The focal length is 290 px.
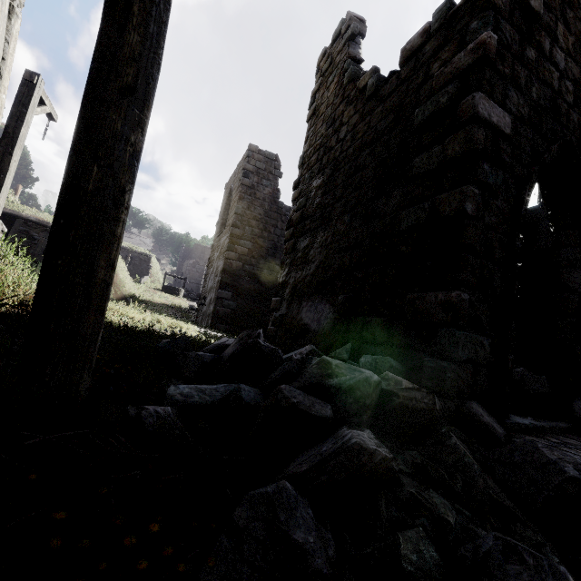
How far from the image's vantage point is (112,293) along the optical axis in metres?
16.0

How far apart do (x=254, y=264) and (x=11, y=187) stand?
5982 cm

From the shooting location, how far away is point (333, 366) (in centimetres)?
249

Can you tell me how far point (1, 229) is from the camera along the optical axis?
6.31 meters

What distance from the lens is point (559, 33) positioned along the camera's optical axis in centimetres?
447

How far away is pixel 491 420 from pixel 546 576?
207cm

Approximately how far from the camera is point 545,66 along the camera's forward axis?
425cm

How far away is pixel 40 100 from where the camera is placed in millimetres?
7223

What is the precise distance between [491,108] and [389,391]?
3711 millimetres

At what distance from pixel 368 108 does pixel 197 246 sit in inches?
2013

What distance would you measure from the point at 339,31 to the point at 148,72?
9042 millimetres

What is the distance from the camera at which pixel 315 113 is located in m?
9.02

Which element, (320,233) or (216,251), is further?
(216,251)

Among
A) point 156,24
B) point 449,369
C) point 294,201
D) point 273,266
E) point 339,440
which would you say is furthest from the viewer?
point 273,266

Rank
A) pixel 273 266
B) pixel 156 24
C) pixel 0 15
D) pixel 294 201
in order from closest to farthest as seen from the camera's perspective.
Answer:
pixel 156 24 → pixel 0 15 → pixel 294 201 → pixel 273 266

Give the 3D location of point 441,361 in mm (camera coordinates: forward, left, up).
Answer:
(3223, -1677, -791)

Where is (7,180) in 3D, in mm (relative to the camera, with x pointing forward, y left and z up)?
(6477, 6305, 2459)

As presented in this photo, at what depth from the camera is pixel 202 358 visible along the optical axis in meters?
3.68

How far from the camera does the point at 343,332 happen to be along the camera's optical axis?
16.7ft

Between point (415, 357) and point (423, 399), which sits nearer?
point (423, 399)

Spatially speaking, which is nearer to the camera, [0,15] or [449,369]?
[449,369]

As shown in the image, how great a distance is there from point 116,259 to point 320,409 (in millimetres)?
1909

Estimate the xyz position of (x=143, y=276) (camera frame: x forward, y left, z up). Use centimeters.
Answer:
(2672, 1348, 129)
